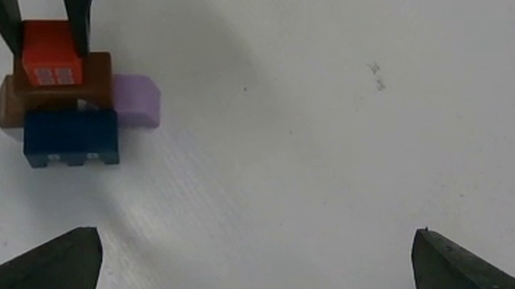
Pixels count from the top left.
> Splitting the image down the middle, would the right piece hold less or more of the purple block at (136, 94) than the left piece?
less
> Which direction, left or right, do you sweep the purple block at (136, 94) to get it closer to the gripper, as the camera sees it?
right
